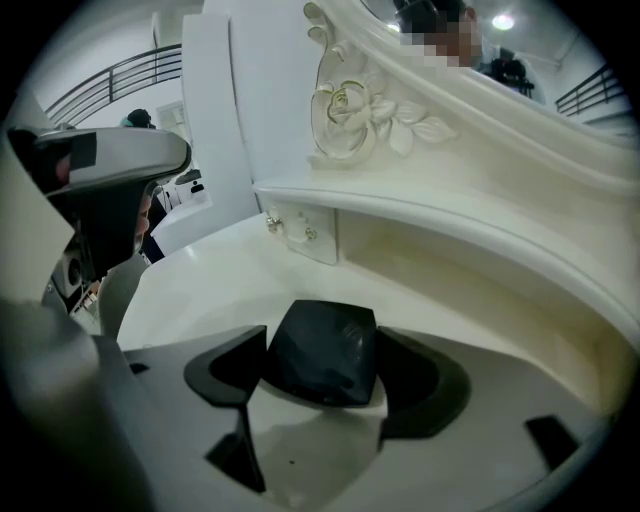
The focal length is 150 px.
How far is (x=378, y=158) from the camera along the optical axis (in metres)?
0.17

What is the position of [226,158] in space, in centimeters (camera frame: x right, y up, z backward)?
(-45.6, 46.8, -60.3)

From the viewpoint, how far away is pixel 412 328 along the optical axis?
10.3 centimetres

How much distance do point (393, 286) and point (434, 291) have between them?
0.04 metres

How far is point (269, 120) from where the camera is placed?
0.39 m

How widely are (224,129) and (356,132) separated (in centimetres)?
76.0

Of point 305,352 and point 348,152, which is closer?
point 305,352

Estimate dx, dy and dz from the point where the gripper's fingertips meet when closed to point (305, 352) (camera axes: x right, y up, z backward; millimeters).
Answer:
(-2, -13, 17)

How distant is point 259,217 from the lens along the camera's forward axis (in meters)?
0.35

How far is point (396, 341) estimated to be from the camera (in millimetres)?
76

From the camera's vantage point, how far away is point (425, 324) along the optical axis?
0.334 ft

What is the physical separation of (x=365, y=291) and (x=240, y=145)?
87.3 cm

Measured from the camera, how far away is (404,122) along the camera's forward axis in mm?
125

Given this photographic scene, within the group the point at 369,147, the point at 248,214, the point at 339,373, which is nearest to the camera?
the point at 339,373

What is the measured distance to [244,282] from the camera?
0.17 meters

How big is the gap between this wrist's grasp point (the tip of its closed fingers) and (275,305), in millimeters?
47

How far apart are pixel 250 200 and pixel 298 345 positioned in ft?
2.78

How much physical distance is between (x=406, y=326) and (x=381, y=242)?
0.12 m

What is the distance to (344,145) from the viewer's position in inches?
7.69

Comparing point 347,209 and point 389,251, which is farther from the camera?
point 389,251

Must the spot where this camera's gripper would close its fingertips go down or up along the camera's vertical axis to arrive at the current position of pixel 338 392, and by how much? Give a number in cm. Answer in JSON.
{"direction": "down", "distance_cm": 3.0}

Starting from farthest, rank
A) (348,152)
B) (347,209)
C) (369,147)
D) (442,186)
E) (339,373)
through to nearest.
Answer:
(348,152)
(369,147)
(442,186)
(347,209)
(339,373)

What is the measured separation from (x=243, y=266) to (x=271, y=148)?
47.6cm

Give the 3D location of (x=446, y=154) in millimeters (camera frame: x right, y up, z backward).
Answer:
(133, 103, -112)

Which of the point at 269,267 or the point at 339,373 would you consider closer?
the point at 339,373

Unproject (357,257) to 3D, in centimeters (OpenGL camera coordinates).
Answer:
(4.7, -0.5, -18.1)

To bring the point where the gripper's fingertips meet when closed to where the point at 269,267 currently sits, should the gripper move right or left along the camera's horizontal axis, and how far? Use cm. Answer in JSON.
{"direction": "left", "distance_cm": 5.6}
